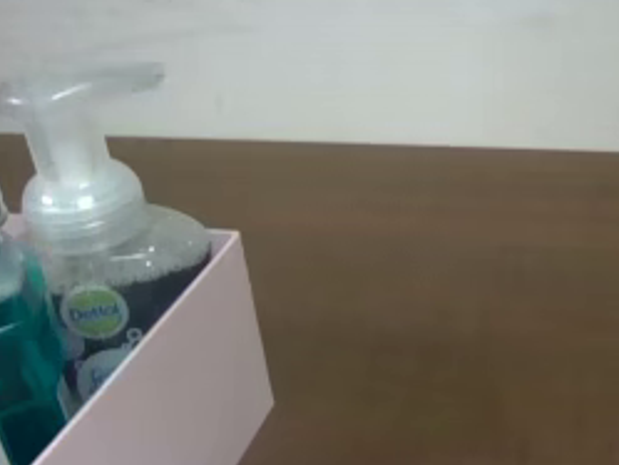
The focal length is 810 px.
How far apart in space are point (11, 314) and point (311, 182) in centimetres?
37.2

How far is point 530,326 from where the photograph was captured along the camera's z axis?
408 mm

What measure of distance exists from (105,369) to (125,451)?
0.170ft

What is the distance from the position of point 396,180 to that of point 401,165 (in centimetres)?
2.6

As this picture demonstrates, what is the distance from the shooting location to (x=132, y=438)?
28.0 cm

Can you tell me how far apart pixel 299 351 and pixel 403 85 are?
283mm

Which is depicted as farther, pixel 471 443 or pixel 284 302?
pixel 284 302

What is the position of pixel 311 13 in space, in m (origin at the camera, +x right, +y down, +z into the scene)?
(0.004, -0.166, 0.624)

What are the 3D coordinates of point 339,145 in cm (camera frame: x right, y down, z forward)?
(2.6, -6.9, 65.3)

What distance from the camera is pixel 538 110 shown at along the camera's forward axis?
0.596m

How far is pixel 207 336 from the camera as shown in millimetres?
323

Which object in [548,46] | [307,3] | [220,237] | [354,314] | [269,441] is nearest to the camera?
[220,237]

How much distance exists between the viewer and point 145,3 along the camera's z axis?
66.9 cm

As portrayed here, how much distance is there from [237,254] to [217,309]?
0.99 inches

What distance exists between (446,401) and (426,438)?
26mm

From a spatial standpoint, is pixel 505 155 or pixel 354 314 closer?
pixel 354 314

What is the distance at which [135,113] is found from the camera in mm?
722

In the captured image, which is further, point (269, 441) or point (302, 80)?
point (302, 80)

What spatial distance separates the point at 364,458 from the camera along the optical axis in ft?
1.125

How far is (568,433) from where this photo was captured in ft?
1.100

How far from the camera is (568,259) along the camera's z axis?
0.460 m

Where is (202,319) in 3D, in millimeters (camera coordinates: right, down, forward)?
(-39, 33, 318)

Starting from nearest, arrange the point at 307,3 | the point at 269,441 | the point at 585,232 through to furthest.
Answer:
the point at 269,441, the point at 585,232, the point at 307,3
